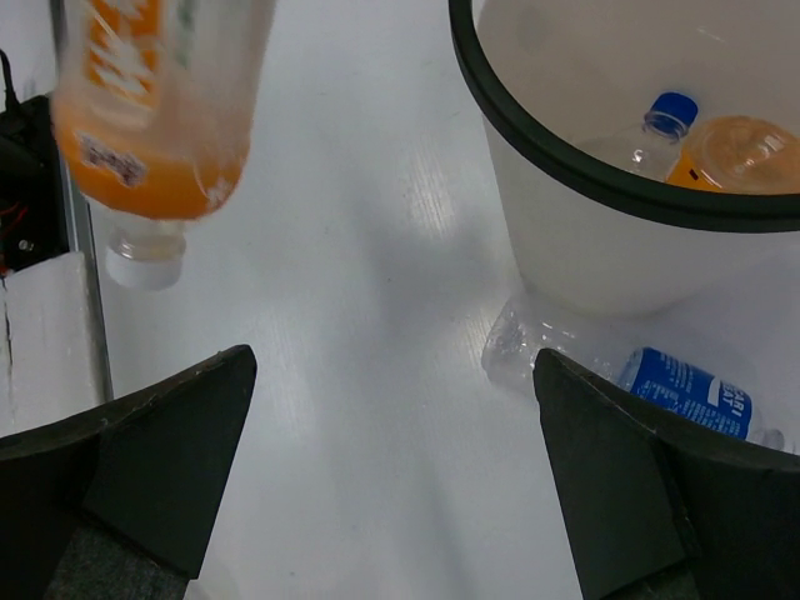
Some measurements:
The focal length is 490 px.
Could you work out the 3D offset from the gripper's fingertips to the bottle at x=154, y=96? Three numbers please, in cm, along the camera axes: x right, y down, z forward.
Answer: (-7.7, -8.3, 0.7)
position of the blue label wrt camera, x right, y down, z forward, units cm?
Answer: (16.6, 5.6, 29.8)
